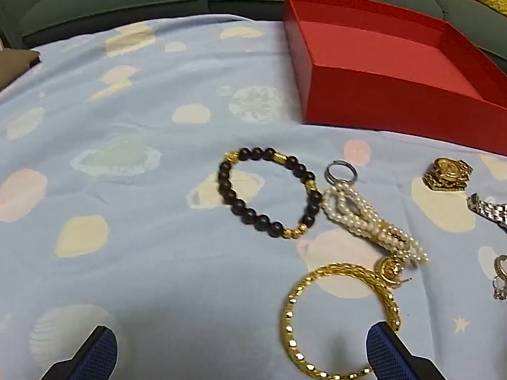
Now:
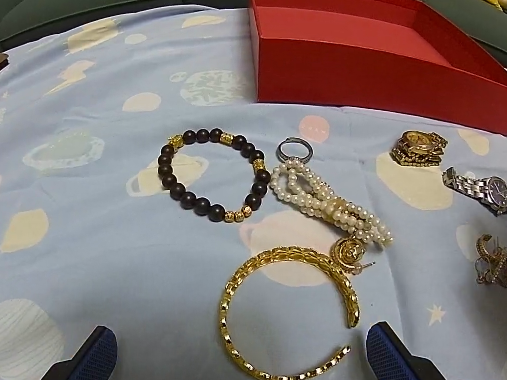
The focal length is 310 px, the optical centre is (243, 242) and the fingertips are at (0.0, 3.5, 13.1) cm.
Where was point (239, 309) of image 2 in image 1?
[301, 317]
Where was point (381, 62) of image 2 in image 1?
[419, 93]
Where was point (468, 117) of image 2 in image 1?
[490, 143]
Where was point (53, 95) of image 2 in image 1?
[100, 100]
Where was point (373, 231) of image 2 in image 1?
[412, 251]
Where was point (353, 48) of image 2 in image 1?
[396, 79]
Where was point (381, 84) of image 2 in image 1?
[418, 113]
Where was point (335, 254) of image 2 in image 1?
[378, 270]
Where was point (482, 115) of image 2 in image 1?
[503, 141]
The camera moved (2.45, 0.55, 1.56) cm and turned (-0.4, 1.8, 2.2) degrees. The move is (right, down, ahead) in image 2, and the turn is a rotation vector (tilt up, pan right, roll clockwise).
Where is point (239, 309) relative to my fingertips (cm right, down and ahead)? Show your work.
Match in image 1: (301, 317)
Lens distortion: small
Corrected for the turn = (301, 317) rotated by (0.4, -1.8, -2.2) degrees = (294, 312)
Disparity in x = 294 - 239 = 55 px
Pixels from centre = 294 - 243 = 51 px
Depth = (focal length * move right - pixels from centre * move ahead) / disparity = (310 * 2.45 - 51 * 1.56) / 55 = (759.5 - 79.56) / 55 = 679.94 / 55 = 12.4 cm
Right of the camera = (x - centre x) * depth / focal length = (239 - 243) * 12.4 / 310 = -0.2 cm
Down from the camera = (y - centre y) * depth / focal length = (309 - 242) * 12.4 / 310 = 2.7 cm
Offset = (right, down, depth) - fingertips = (-0.2, 2.7, 12.4) - (0.0, 3.5, 13.1) = (-0.2, -0.8, -0.7) cm
Between the fingers? yes
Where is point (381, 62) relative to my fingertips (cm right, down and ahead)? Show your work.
Match in image 1: (419, 93)
Lens distortion: too large to triangulate
Depth by eye: about 15.9 cm
Right of the camera: about 8.8 cm
Down from the camera: about -11.5 cm
Offset = (right, down, depth) - fingertips = (8.8, -11.5, 15.9) - (0.0, 3.5, 13.1) = (8.8, -15.0, 2.8) cm
Between the fingers? no
